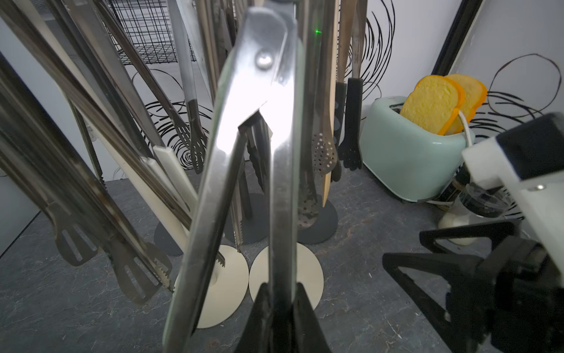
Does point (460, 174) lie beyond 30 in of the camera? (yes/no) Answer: No
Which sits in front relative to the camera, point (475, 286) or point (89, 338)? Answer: Point (475, 286)
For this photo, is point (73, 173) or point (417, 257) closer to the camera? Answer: Point (73, 173)
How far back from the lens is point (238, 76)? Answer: 3 in
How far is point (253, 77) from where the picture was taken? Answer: 3 in
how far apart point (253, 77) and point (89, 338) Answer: 19 in
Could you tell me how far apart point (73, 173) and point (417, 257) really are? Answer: 10 in
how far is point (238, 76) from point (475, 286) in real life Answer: 7 in
